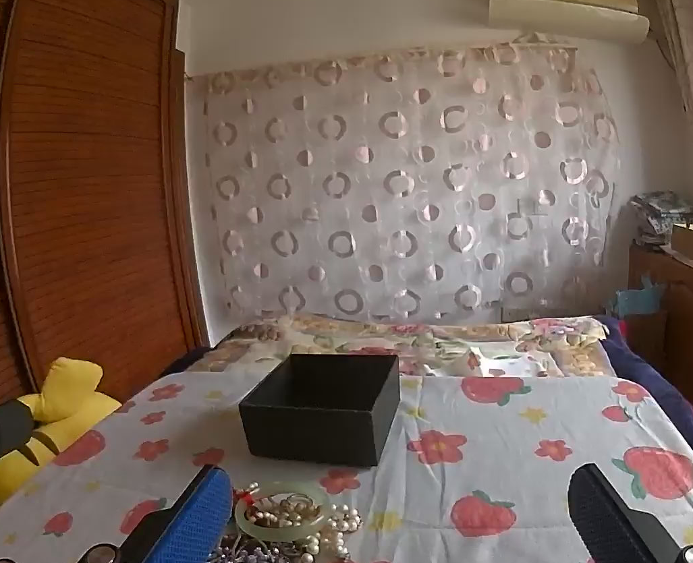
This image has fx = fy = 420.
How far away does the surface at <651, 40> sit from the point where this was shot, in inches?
64.5 in

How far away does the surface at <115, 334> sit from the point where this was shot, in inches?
42.1 in

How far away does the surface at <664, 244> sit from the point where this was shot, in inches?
63.6 in

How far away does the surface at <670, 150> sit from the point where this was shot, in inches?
68.4 in

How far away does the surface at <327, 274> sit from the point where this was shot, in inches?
90.6 in

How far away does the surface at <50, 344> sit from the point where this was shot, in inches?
32.2 in

